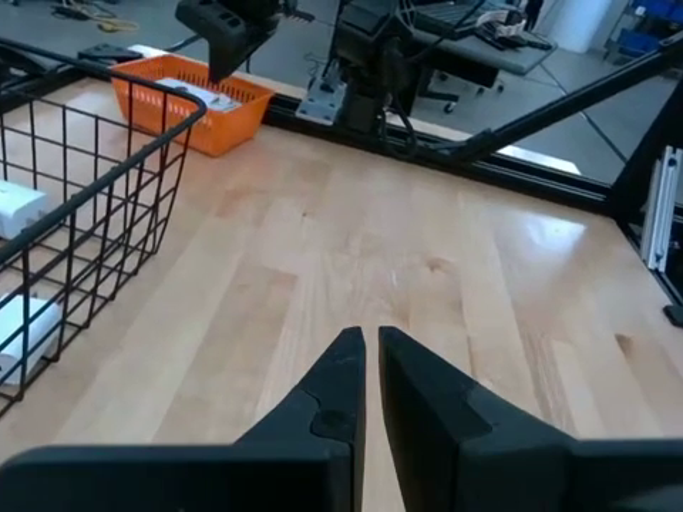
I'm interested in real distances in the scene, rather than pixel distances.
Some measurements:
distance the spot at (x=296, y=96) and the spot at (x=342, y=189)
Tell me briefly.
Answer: Around 25.7 centimetres, point to point.
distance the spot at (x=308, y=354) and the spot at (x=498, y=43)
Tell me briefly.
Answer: Around 101.4 centimetres, point to point.
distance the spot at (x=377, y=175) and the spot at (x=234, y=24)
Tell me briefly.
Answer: Around 22.1 centimetres, point to point.
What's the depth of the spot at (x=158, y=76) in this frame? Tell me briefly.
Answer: Depth: 53.1 centimetres.
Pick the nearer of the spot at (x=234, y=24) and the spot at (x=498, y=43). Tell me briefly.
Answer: The spot at (x=234, y=24), by the look of it.
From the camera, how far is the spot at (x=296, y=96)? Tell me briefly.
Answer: 68.1 centimetres from the camera.
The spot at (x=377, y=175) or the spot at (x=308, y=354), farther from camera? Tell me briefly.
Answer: The spot at (x=377, y=175) is further away.
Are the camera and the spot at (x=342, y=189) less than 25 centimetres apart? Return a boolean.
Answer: false
